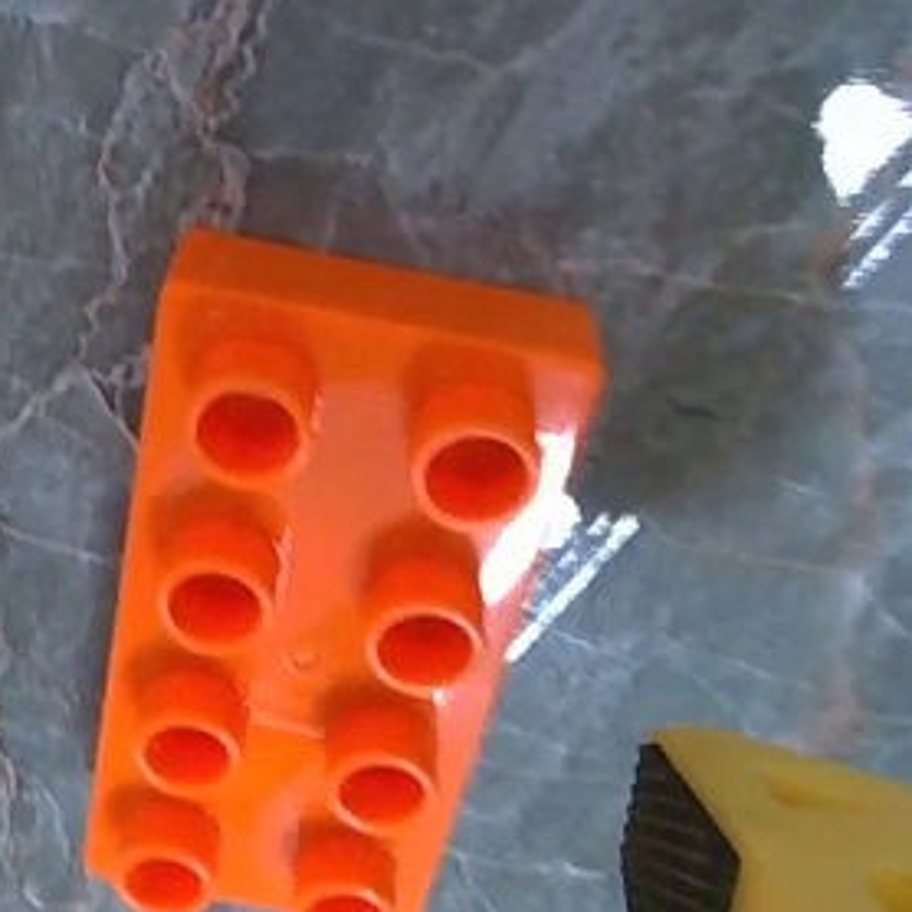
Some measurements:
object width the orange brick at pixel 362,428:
0.030 metres.
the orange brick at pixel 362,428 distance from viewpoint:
0.092 metres.
